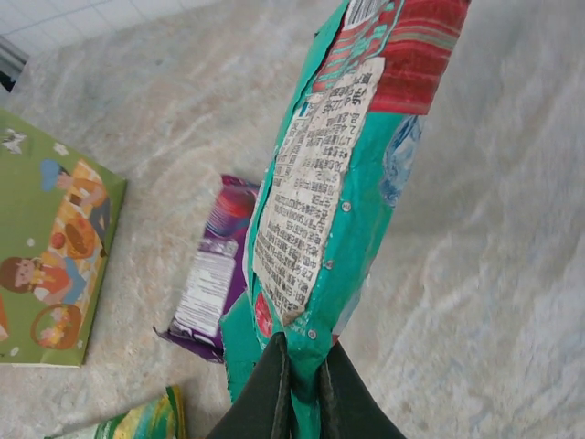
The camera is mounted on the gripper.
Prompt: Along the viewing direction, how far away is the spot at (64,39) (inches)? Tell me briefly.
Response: Roughly 25.5 inches.

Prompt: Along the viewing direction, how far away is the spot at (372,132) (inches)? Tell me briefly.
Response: Roughly 2.9 inches.

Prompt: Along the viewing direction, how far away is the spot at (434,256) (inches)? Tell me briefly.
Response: Roughly 10.0 inches.

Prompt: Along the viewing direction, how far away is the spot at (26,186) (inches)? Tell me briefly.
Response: Roughly 11.4 inches.

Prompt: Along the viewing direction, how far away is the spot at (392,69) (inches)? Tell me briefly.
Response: Roughly 2.9 inches.

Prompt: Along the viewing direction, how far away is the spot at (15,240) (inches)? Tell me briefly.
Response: Roughly 10.9 inches.

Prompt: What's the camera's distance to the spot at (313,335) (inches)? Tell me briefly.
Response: Roughly 3.0 inches.

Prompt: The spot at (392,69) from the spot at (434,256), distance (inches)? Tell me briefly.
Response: 8.1 inches or so.

